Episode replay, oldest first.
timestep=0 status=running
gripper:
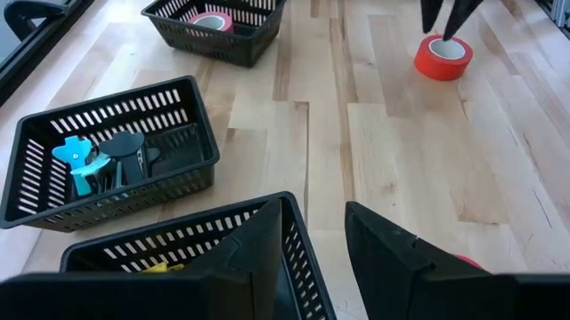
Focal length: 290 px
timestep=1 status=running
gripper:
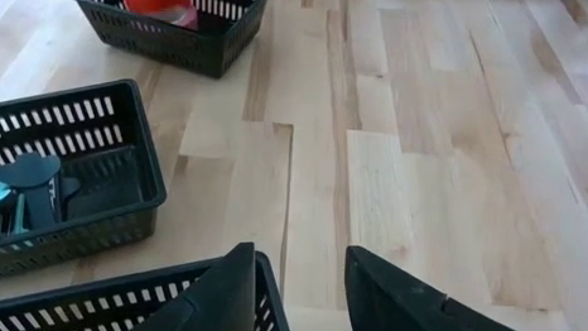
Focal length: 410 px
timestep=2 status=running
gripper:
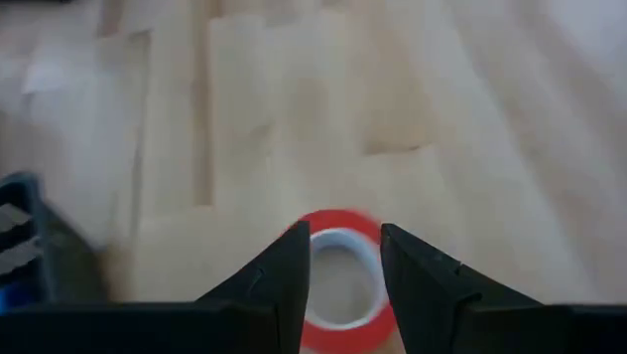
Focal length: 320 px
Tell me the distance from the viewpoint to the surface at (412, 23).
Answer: 24.6cm
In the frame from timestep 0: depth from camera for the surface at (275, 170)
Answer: 28.3cm
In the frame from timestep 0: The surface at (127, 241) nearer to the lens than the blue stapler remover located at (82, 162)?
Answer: Yes
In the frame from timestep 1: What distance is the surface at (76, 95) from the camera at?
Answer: 27.2cm
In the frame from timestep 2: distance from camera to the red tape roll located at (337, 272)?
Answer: 16.7cm
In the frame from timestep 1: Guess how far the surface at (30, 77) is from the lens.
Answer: 35.3cm
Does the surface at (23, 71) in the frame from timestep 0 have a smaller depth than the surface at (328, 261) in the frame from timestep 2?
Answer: No
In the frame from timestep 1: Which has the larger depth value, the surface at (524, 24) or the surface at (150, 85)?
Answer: The surface at (524, 24)
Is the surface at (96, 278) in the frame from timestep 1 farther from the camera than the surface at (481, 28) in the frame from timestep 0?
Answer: No
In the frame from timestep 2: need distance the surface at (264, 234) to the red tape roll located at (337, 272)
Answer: 4.5cm
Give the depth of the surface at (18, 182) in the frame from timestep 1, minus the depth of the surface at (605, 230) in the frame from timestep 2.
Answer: 6.5cm
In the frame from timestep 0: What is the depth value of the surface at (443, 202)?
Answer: 26.1cm
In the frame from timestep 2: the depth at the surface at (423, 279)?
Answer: 7.2cm
